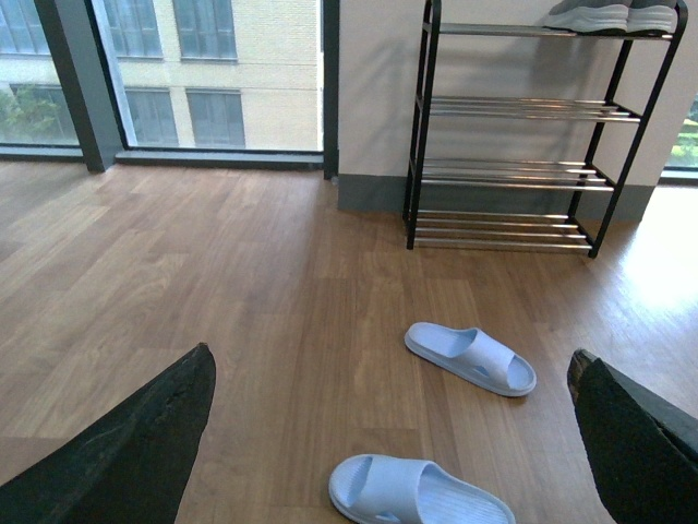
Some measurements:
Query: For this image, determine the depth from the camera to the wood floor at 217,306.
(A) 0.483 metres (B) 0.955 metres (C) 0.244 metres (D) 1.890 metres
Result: (B)
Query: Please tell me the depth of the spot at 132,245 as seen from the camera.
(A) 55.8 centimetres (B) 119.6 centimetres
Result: (B)
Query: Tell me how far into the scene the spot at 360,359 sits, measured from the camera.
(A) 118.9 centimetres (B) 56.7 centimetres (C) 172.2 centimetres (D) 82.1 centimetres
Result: (D)
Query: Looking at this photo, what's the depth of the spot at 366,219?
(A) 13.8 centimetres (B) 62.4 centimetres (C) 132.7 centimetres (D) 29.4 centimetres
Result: (C)
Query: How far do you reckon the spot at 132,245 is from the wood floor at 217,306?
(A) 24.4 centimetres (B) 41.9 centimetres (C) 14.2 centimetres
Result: (B)
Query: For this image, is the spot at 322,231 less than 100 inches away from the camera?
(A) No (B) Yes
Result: (B)
